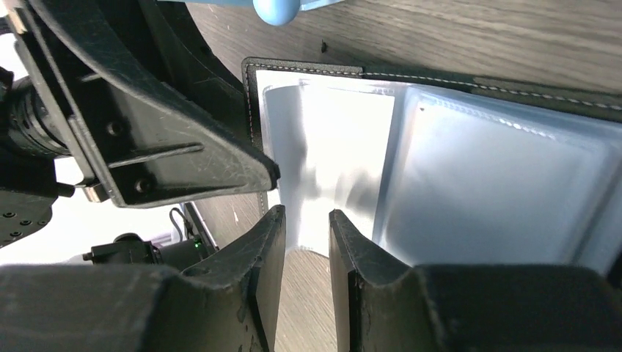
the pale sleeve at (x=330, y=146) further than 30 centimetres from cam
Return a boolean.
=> False
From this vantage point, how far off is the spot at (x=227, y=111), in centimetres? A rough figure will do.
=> Roughly 16 centimetres.
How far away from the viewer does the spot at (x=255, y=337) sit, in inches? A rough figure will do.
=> I'd estimate 3 inches.
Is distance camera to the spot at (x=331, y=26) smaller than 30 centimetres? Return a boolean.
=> True
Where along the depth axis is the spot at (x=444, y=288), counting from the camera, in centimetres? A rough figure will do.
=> The depth is 3 centimetres.
